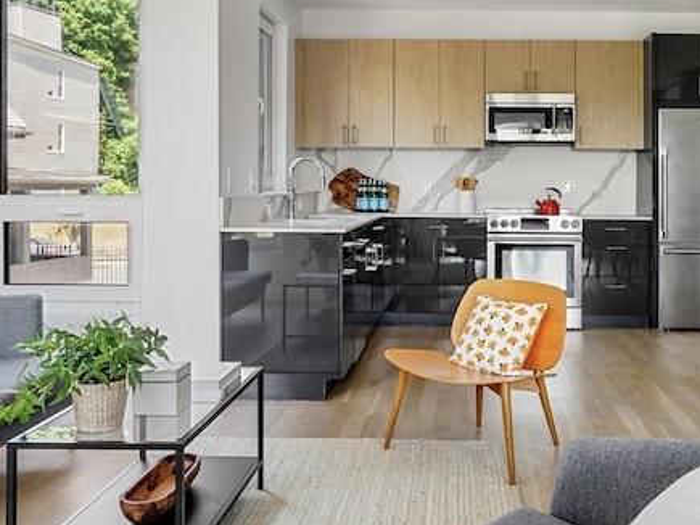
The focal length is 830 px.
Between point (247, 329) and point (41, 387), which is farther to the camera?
point (247, 329)

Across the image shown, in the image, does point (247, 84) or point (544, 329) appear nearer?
point (544, 329)

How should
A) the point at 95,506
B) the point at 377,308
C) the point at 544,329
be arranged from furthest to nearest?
the point at 377,308, the point at 544,329, the point at 95,506

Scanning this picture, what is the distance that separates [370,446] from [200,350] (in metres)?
1.24

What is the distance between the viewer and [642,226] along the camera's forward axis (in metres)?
6.51

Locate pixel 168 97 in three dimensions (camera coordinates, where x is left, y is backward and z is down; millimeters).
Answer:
(927, -4257, -845)

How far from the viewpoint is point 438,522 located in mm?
2724

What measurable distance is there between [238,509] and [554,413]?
1860 millimetres

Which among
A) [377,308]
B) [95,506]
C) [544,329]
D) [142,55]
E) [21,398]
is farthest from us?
[377,308]

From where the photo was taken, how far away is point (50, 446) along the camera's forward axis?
214 centimetres

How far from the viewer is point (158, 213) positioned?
14.2 feet

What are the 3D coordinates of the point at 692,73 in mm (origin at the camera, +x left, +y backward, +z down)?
(-2709, -6334, -1493)

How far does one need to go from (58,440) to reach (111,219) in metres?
2.43

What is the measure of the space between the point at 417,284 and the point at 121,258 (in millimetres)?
2883

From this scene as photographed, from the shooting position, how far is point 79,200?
4.45m

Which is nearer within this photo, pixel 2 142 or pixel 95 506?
pixel 95 506

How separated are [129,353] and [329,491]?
1.08 m

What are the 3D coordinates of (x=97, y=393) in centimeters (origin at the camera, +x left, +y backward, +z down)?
(66, -222, 34)

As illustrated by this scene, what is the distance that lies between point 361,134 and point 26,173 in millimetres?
3049

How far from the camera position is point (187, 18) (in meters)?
4.21

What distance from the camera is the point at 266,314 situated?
4.35 m

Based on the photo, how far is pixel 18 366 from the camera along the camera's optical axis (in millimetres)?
3315

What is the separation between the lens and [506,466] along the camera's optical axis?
10.7 ft
